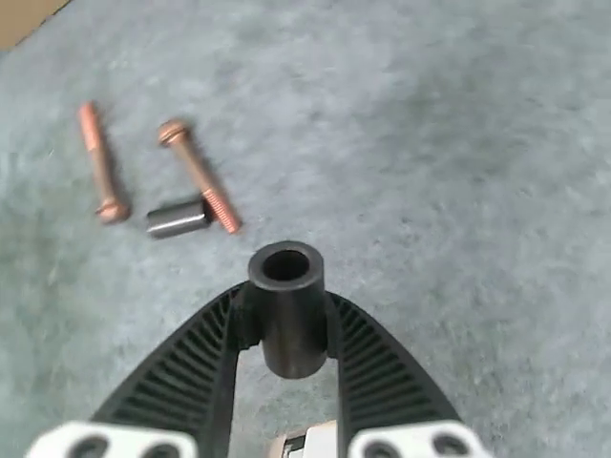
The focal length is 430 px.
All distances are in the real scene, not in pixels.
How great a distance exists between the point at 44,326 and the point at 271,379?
0.149m

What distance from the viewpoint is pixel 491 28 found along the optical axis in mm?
250

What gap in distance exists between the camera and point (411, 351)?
25.8 cm

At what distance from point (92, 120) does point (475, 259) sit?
0.805ft

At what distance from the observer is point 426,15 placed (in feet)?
0.829

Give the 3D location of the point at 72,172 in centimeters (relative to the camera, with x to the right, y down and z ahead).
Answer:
(-15.2, -3.6, 27.1)

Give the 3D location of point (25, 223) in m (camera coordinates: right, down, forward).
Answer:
(-0.184, -0.004, 0.274)

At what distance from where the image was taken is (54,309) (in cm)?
27.4

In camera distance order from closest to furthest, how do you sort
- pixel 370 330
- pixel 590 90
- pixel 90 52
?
pixel 370 330
pixel 590 90
pixel 90 52

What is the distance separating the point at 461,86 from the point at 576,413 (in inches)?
7.96

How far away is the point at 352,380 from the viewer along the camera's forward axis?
0.308 ft

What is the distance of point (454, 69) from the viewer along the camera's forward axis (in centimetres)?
25.2

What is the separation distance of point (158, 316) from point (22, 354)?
0.307 ft

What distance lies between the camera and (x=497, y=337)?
254mm

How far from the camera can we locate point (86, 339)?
27.2cm

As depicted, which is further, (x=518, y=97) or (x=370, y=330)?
(x=518, y=97)

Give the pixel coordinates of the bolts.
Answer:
(199, 176)

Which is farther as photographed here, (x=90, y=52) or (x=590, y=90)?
(x=90, y=52)
